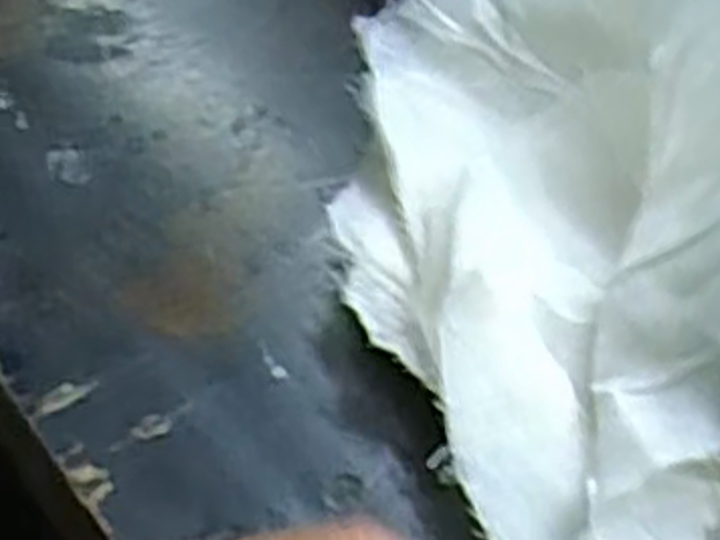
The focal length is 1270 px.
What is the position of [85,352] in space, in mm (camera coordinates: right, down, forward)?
(-91, 28, 429)

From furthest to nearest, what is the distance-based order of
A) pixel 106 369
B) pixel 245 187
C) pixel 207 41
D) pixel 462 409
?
pixel 207 41 > pixel 245 187 > pixel 106 369 > pixel 462 409

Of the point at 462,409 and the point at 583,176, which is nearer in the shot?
the point at 462,409

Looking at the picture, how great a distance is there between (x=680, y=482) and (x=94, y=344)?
198 mm

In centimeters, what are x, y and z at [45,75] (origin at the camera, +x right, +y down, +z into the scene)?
(-12.6, -7.8, 51.5)

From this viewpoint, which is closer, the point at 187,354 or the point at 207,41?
the point at 187,354

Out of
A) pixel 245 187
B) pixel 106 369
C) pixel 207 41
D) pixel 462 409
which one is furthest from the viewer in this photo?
pixel 207 41

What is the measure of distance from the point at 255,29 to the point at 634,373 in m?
0.241

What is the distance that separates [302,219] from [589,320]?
0.397ft

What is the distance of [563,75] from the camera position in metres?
0.446

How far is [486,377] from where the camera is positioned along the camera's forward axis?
0.394 meters

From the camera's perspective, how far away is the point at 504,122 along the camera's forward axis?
0.440 m

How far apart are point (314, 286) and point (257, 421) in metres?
0.057

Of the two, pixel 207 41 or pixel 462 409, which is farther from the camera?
pixel 207 41

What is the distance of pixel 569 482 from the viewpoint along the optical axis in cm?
37.1

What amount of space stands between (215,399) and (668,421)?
148 millimetres

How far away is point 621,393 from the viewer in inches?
14.79

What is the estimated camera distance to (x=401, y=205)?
16.60 inches

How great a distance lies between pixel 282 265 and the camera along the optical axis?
45.4cm

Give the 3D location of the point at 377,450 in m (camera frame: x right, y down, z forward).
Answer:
(0.006, 0.058, 0.410)

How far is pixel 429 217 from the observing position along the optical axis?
1.374ft

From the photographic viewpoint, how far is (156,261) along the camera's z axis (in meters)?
0.456

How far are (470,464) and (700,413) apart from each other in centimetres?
6.9
